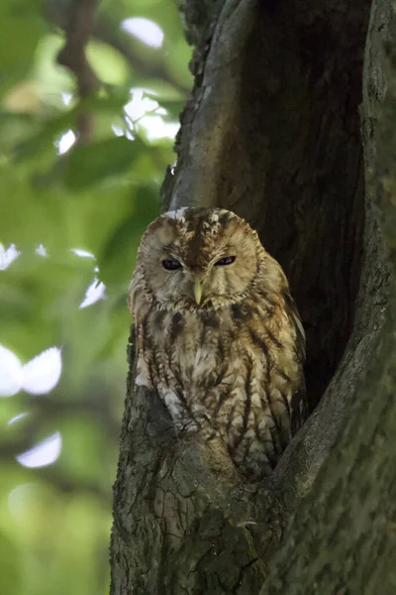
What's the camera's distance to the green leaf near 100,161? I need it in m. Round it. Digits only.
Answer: 1.3
